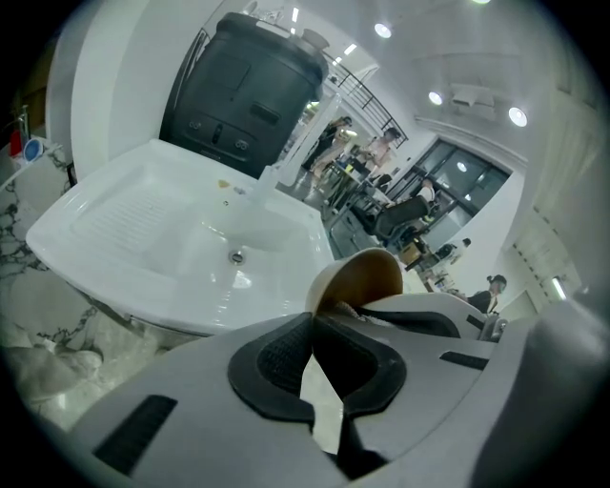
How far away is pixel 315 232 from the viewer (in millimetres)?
535

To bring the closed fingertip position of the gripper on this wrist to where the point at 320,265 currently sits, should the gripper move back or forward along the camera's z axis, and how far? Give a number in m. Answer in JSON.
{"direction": "forward", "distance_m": 0.319}

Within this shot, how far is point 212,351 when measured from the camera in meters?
0.053

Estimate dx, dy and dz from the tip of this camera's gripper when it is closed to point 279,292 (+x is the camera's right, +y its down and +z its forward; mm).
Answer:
(-105, 99, 348)

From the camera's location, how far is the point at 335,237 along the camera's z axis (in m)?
1.992

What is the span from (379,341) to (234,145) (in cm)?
74.1

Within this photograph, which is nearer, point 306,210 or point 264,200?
point 264,200

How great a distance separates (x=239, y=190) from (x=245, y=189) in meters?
0.020

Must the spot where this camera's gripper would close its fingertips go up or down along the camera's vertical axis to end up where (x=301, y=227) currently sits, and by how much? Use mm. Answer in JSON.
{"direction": "up", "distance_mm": 121}

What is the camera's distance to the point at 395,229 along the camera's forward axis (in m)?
1.464

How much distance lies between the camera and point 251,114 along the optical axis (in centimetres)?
43.4

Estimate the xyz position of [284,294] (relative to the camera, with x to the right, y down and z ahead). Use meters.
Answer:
(-0.081, 0.157, 0.454)

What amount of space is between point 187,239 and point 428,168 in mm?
5780

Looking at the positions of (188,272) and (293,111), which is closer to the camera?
(188,272)

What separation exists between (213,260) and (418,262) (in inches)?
49.57

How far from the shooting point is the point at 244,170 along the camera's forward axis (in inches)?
23.36

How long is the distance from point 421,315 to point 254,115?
736 millimetres

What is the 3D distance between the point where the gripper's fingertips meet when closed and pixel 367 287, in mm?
62

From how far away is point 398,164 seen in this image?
4.117m

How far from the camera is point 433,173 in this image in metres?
3.409

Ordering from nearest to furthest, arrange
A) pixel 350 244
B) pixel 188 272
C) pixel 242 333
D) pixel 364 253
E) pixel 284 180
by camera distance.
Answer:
pixel 242 333
pixel 364 253
pixel 284 180
pixel 188 272
pixel 350 244

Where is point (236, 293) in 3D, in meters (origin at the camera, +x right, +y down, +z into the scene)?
(-0.212, 0.138, 0.388)

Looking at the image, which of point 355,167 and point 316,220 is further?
point 355,167

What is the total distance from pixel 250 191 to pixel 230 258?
233mm

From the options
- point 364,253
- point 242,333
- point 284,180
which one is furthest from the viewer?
point 284,180

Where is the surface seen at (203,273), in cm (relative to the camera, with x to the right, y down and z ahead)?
(-29.9, 7.7, 35.5)

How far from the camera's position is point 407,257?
10.550 ft
